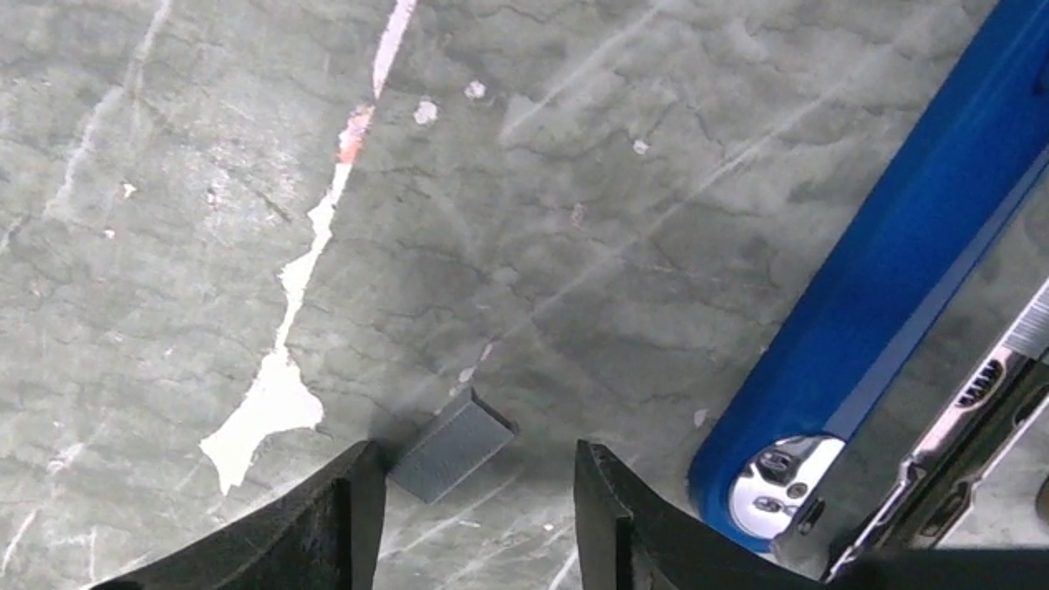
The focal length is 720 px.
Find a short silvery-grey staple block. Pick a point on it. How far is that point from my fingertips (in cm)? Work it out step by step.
Where the fingertips would meet: pixel (479, 460), depth ≈ 14.9 cm
Short silvery-grey staple block: pixel (456, 443), depth ≈ 15.0 cm
Ahead = object depth − fingertip depth = 15.0 − 14.9 = 0.1 cm
Right of the fingertips ≈ -0.5 cm
Down from the fingertips ≈ -0.3 cm
Distance = √(ahead² + right² + down²) = √(0.1² + (-0.5)² + (-0.3)²) = 0.6 cm
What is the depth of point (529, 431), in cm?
15.1
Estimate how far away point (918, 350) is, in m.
0.122
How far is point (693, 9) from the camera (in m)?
0.110
